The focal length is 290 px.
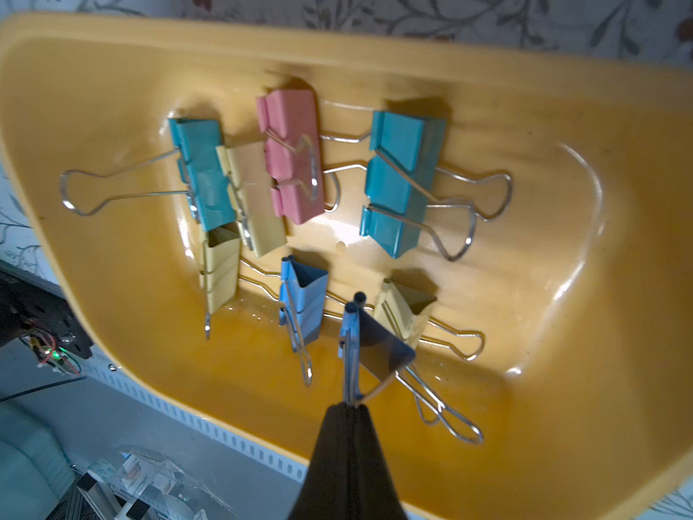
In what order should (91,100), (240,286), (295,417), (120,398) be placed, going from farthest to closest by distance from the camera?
1. (120,398)
2. (240,286)
3. (295,417)
4. (91,100)

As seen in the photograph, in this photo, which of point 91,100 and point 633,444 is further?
point 91,100

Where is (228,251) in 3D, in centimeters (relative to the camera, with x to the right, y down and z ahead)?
(-6.8, -0.4, 17.0)

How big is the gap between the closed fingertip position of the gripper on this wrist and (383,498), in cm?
3.7

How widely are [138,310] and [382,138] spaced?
162 mm

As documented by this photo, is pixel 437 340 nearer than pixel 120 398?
Yes

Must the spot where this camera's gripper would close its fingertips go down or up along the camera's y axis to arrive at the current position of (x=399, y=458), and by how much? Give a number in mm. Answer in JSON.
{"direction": "down", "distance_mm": 43}

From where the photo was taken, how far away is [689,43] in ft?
0.28

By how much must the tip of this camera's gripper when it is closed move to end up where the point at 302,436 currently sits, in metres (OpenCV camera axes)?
(-0.025, 0.036, 0.056)

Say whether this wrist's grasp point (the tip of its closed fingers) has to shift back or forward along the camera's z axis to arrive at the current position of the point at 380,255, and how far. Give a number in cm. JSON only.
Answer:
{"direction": "forward", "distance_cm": 5.4}

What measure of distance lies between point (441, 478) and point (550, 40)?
173 mm

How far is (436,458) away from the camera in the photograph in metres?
0.15

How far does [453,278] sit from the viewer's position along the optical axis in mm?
143

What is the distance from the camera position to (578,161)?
105 millimetres

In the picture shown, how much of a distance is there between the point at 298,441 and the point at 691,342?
153 millimetres

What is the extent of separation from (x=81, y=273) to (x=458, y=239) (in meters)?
0.18

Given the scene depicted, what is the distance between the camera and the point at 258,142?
5.20 inches

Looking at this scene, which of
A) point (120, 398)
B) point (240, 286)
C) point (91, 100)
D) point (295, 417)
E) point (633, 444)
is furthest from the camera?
point (120, 398)

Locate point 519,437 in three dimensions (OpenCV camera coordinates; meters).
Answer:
(0.083, 0.080, 0.140)

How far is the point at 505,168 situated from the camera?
4.46 inches

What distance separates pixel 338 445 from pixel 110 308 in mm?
153

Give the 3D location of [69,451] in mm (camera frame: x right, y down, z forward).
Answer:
(-523, 338, 566)

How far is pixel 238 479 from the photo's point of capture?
367 mm

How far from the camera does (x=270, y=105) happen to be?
0.388 feet

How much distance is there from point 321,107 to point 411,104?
0.04 meters

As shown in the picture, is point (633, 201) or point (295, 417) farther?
point (295, 417)

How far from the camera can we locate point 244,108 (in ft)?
0.45
